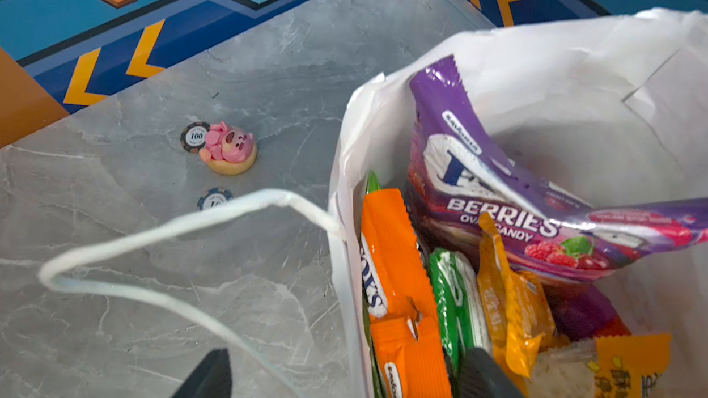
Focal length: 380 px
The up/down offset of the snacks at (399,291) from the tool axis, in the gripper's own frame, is 3.5 cm down.
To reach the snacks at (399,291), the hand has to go right.
